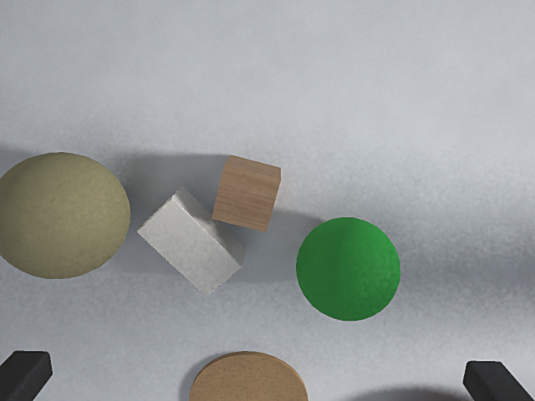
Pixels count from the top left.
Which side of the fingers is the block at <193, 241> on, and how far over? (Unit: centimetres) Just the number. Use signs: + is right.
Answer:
-3.9
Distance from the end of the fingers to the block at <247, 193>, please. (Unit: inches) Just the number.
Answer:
4.6
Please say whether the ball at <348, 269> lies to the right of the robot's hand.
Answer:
yes
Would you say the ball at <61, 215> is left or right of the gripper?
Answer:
left
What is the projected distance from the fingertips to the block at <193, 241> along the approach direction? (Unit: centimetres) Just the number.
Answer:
12.1
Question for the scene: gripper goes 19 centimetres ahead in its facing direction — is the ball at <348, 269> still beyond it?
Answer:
no
